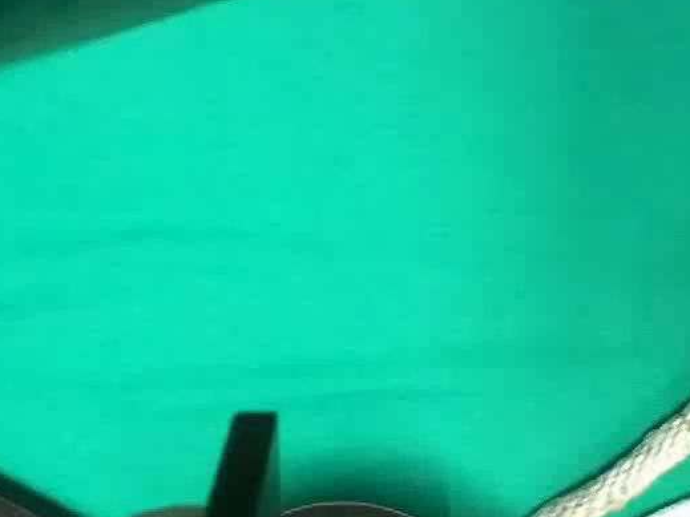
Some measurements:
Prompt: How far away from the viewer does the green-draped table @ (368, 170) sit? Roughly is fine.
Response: 0.46 m

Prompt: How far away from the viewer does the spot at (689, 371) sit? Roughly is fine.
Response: 0.48 m

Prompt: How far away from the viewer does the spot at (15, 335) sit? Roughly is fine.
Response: 0.51 m

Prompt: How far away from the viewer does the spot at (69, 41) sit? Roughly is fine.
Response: 0.45 m

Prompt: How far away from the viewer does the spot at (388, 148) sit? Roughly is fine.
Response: 0.45 m

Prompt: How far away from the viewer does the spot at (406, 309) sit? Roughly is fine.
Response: 0.49 m

